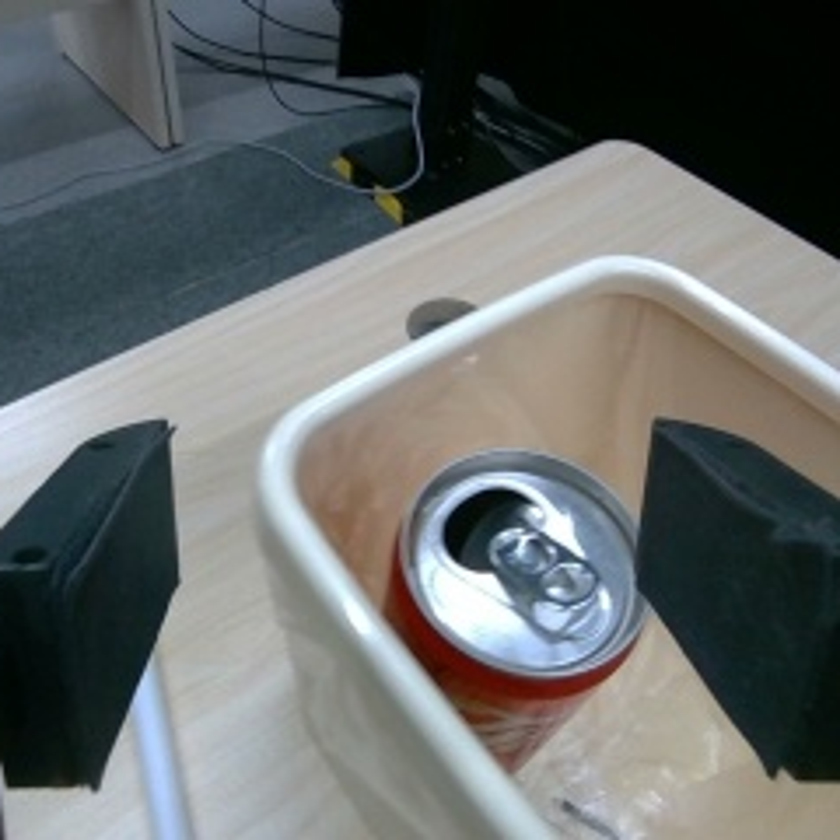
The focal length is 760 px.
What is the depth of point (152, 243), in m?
1.469
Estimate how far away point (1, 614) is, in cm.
6.7
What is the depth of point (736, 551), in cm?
8.1
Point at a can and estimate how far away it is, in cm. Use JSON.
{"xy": [516, 607], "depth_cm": 15.7}
